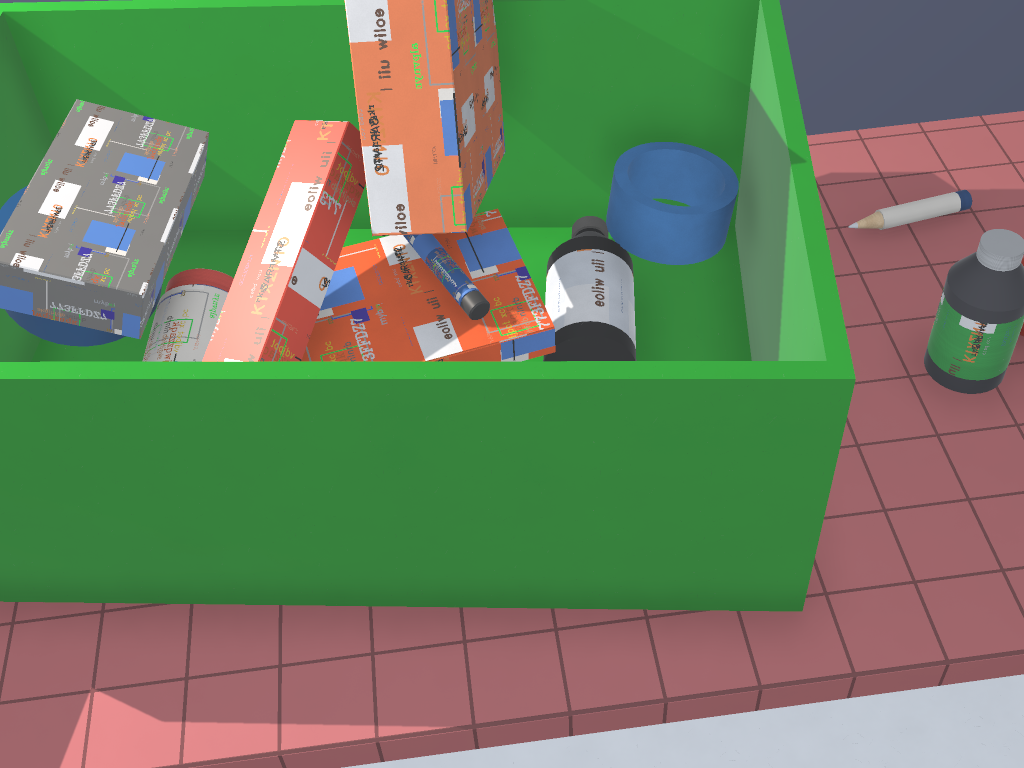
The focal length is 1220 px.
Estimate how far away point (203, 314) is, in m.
0.856
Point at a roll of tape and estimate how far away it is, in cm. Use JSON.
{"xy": [674, 182], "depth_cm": 99.1}
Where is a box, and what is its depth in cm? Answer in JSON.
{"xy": [292, 246], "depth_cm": 74.0}
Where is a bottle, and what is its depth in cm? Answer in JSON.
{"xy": [591, 296], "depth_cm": 90.1}
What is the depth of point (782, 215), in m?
0.791
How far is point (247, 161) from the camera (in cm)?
102.8
